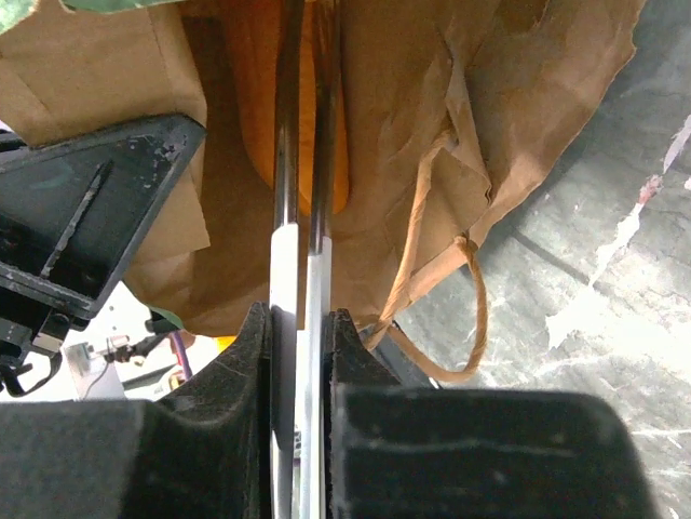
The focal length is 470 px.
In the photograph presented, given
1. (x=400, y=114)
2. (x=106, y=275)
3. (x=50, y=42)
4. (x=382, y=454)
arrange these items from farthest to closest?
(x=400, y=114), (x=106, y=275), (x=50, y=42), (x=382, y=454)

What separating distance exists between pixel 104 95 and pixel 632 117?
170mm

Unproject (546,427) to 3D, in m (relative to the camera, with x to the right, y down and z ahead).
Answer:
(0.014, 0.012, 0.033)

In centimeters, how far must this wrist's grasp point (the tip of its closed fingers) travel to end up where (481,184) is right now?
8.8

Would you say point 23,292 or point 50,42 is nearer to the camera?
point 50,42

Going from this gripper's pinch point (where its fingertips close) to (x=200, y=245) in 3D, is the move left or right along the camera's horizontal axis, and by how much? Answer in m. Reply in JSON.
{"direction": "left", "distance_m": 0.057}

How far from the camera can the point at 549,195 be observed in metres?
0.183

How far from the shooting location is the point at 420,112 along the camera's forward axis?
0.683 feet

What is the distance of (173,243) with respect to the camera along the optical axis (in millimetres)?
208

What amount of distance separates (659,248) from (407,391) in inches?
5.88

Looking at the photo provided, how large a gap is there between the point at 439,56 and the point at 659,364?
141 millimetres

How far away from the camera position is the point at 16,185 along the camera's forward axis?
0.163 m

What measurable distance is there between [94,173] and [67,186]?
11 mm

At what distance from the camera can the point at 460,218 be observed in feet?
0.651

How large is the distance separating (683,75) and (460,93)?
0.076 metres

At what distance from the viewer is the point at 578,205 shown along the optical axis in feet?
0.565

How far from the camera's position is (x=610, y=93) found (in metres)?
0.149

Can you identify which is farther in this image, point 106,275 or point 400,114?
point 400,114

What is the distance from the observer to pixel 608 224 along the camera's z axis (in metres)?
0.164

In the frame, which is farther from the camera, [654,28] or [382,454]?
[654,28]

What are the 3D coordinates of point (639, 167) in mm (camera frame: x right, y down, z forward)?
(92, -29, 148)

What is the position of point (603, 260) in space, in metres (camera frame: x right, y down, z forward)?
(0.092, 0.000, 0.169)

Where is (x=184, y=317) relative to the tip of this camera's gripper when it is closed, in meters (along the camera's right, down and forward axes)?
(-0.067, 0.010, 0.073)

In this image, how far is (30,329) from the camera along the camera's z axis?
17.0cm

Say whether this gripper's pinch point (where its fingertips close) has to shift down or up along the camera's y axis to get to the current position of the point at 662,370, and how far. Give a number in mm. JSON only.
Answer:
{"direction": "down", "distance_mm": 19}

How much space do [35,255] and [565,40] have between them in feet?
0.660

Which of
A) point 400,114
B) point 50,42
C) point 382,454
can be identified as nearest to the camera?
point 382,454
